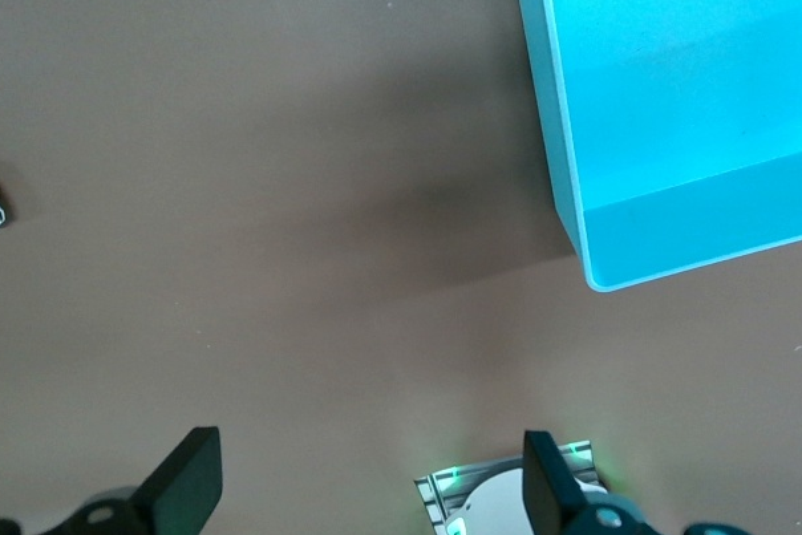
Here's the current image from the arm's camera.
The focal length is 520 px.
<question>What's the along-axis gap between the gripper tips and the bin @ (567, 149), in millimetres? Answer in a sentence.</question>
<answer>The axial distance from the jaws to the bin @ (567, 149) is 144 millimetres.</answer>
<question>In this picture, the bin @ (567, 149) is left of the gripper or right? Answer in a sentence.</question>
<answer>In this image, the bin @ (567, 149) sits on the gripper's right.</answer>
